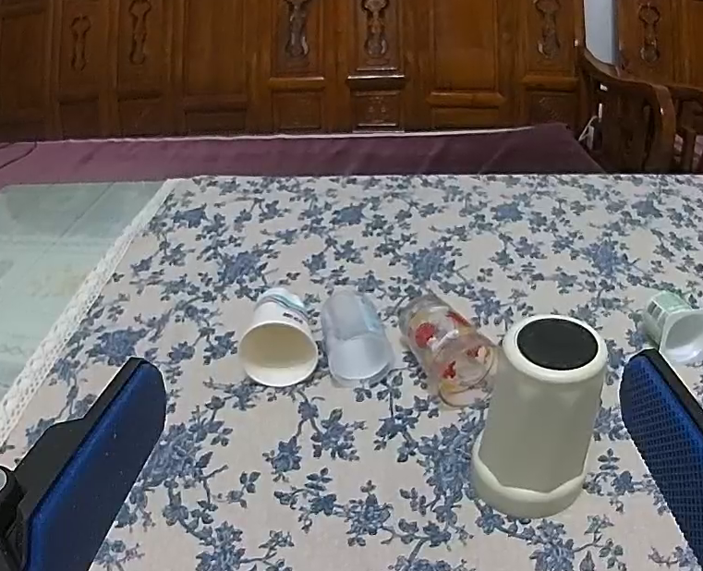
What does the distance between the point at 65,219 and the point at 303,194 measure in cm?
40.0

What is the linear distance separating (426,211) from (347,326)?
364 millimetres

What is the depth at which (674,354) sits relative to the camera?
1.629ft

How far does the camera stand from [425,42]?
1448 mm

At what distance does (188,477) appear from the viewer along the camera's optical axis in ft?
1.41

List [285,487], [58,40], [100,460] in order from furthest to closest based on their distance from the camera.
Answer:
1. [58,40]
2. [285,487]
3. [100,460]

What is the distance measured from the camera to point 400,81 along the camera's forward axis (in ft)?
4.88

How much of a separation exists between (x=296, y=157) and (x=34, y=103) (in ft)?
3.24

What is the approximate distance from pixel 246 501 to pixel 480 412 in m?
0.21

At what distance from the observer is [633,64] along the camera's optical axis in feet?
4.64

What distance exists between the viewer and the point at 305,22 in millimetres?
1456

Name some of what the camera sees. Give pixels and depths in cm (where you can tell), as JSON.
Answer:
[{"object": "tall cream cup", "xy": [539, 418], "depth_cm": 33.4}, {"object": "clear plastic cup", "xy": [357, 348]}, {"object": "white paper cup", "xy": [278, 350], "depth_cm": 51.2}, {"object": "small green-banded cup", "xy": [678, 328], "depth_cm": 48.5}]

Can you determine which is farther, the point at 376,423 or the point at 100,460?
the point at 376,423

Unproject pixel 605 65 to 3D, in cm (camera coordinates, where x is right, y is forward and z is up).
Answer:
(65.0, 126.8, 55.1)

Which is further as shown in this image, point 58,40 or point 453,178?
point 58,40

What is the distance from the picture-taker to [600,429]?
447mm

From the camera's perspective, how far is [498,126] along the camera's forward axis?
150.2 centimetres

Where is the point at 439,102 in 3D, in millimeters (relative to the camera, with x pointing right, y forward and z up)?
(241, 1495, 503)
